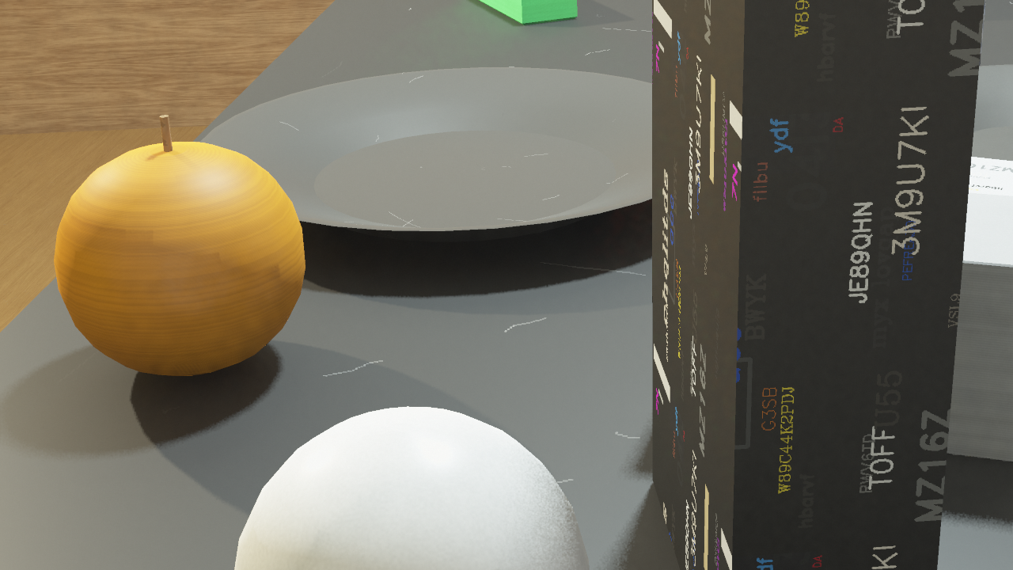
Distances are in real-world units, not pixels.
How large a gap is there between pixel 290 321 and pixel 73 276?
0.082m

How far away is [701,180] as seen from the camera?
0.293 metres

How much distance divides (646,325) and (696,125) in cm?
18.7

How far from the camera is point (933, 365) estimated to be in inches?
10.70

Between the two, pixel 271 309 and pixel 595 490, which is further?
pixel 271 309

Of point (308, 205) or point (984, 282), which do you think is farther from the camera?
point (308, 205)

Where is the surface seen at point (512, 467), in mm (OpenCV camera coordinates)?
(1, 33, 277)

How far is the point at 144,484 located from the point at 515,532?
0.161m

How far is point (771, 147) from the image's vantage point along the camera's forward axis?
0.834ft

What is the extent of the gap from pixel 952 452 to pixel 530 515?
165 mm

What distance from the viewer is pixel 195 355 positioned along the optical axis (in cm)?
43.1

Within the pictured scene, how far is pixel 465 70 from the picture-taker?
69.0 centimetres

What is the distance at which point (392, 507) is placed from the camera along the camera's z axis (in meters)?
0.263

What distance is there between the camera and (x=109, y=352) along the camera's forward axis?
0.437m

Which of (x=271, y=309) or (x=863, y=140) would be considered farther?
(x=271, y=309)

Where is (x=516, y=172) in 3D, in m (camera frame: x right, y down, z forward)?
(0.004, -0.044, 0.605)

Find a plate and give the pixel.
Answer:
(454, 150)

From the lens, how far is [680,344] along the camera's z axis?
33.1cm
